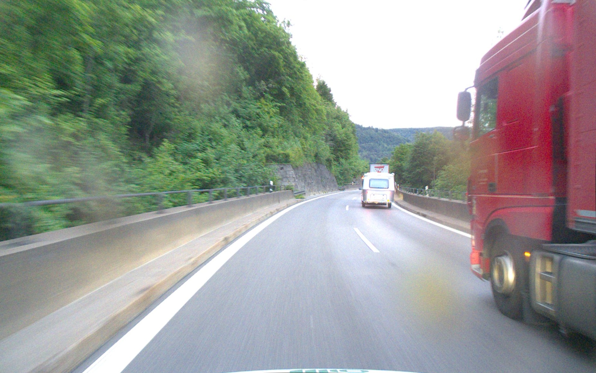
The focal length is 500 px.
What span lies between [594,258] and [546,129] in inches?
55.0

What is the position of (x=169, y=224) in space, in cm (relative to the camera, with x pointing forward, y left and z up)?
(970, 258, -76)

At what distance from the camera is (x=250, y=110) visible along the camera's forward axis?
47.5 metres

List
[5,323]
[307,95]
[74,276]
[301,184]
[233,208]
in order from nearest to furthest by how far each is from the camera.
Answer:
[5,323] → [74,276] → [233,208] → [301,184] → [307,95]

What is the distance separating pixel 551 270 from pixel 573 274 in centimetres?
43

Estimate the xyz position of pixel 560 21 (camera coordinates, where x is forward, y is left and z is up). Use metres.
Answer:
(5.01, -2.57, 1.55)

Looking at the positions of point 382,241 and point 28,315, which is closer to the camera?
point 28,315

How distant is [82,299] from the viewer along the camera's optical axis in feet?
19.0

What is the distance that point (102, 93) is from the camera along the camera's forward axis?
32.0 m

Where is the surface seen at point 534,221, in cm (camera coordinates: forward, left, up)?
(531, -246, -39)

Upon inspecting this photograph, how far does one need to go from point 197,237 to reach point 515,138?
814 centimetres

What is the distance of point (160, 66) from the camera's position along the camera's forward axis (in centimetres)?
2764

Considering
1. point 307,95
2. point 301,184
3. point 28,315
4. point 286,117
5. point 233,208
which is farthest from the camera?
point 307,95

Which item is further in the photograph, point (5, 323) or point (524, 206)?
point (524, 206)

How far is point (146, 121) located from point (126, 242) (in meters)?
30.5

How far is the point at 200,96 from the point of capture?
1813 inches

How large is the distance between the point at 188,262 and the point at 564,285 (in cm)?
578

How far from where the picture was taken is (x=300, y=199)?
39878 millimetres

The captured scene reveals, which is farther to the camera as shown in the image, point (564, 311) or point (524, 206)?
point (524, 206)

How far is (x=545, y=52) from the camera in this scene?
5265 millimetres

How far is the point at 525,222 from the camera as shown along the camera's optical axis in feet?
18.2

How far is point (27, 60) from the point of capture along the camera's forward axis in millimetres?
19381

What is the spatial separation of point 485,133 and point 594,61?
217 centimetres
